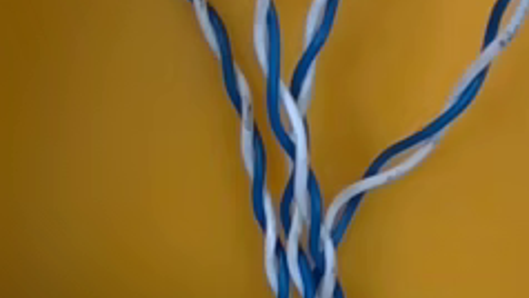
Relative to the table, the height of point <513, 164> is 0.00 m.
